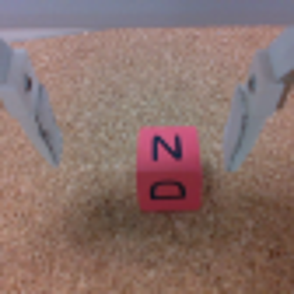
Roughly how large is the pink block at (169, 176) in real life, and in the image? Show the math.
Actual size ≈ 4.6 cm
Endpoints: (169, 127), (169, 208)
Apparent size = 208 - 127 = 81 px
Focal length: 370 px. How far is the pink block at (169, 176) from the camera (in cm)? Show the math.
Distance from the camera = focal length · actual size / apparent size = 370 · 4.6 / 81 = 21.0 cm
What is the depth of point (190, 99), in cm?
29.0
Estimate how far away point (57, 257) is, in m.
0.197
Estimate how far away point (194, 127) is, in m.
0.213
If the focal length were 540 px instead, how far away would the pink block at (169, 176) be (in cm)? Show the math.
Distance from the camera = focal length · actual size / apparent size = 540 · 4.6 / 81 = 30.7 cm
